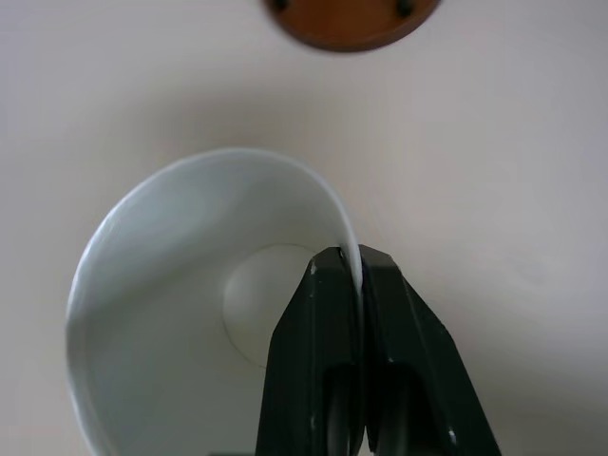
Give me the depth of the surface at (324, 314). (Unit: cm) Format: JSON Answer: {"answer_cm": 6.4}
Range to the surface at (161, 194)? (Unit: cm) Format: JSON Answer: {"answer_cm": 8.9}
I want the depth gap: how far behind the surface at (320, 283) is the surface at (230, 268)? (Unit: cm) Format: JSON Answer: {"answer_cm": 6.5}
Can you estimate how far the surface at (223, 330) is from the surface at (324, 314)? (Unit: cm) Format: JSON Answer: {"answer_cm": 8.4}
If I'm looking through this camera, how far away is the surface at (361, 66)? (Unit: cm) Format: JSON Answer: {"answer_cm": 19.2}
